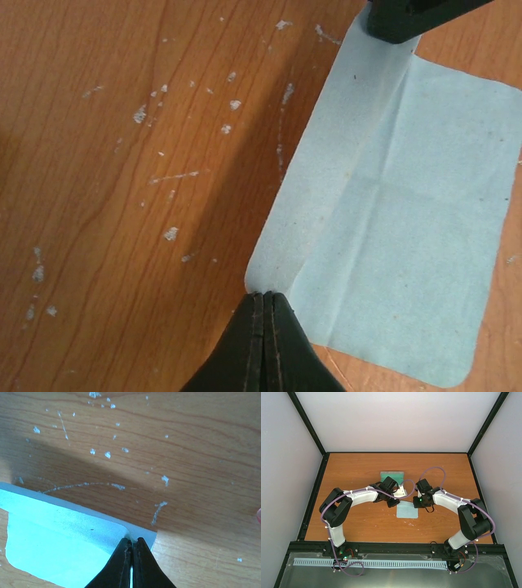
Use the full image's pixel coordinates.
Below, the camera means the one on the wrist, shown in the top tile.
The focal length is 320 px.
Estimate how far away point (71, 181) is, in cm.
14.2
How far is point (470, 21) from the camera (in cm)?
15.0
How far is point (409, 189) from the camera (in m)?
0.139
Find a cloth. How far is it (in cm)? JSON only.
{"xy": [400, 221], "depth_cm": 13.7}
